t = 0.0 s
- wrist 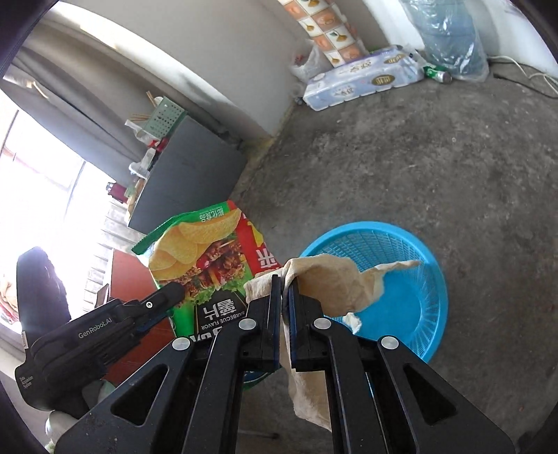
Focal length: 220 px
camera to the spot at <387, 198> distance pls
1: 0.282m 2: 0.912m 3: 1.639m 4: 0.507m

4: 0.507m

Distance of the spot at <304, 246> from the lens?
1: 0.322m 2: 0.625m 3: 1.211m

2: 0.625m

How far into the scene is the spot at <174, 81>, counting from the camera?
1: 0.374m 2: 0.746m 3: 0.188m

2: 0.746m

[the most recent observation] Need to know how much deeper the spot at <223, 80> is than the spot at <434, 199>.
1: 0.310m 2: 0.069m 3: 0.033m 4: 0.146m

1: 0.310m

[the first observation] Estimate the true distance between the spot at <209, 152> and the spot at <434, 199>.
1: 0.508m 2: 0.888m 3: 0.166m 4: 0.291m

2: 0.888m

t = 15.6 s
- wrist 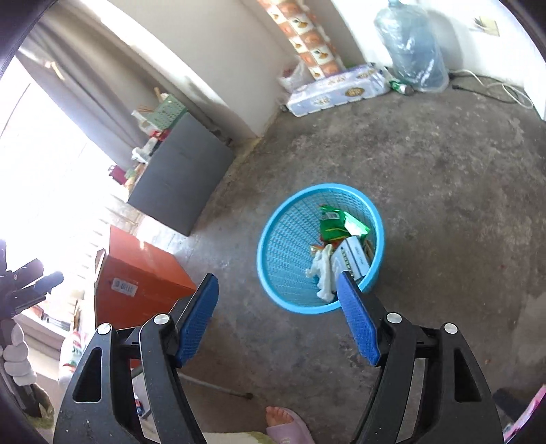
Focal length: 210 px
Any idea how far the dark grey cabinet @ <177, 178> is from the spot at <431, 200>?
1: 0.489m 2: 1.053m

2: 1.053m

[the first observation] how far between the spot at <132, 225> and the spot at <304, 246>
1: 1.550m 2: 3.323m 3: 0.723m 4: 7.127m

3: 0.723m

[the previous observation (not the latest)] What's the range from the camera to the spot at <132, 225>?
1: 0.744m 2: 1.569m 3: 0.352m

1: 0.744m

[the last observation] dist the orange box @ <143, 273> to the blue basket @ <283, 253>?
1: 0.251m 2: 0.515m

2: 0.515m

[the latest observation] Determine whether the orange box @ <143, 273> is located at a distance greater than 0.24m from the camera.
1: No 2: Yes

2: Yes

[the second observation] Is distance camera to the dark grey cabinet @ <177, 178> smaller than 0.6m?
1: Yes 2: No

2: No

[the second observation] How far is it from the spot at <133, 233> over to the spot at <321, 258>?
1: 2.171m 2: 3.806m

1: 2.171m

